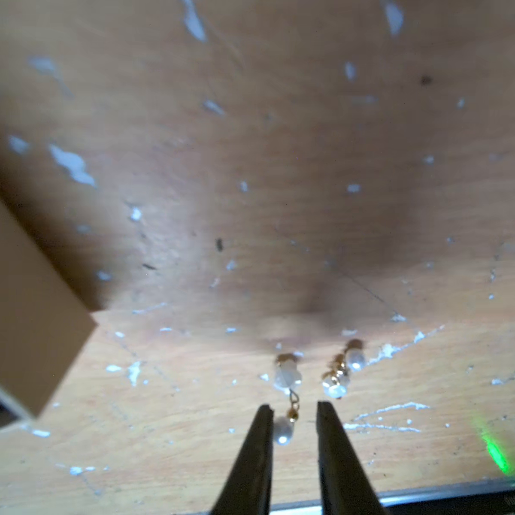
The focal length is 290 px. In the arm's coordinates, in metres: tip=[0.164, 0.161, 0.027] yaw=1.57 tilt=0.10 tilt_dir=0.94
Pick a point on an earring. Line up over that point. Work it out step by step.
Earring: pixel (350, 362)
Spot straight below the gripper: (293, 364)
Offset right in the image ≈ 0.022 m
Offset up in the image ≈ 0.001 m
Image right, in the arm's axes = (cos(yaw), sin(yaw)) = (cos(1.57), sin(1.57)) = (0.001, 1.000)
Image up, in the arm's axes = (-sin(yaw), cos(yaw)) = (-1.000, 0.001)
Move = offset right * image right + offset up * image up = 0.022 * (0.001, 1.000) + 0.001 * (-1.000, 0.001) = (-0.001, 0.022) m
Goal = tip + move = (0.164, 0.161) + (-0.001, 0.022) = (0.163, 0.183) m
Distance to move = sqrt((-0.001)^2 + 0.022^2) = 0.022 m
Lined up before the move (within 0.02 m)? 0.022 >= 0.02, so no
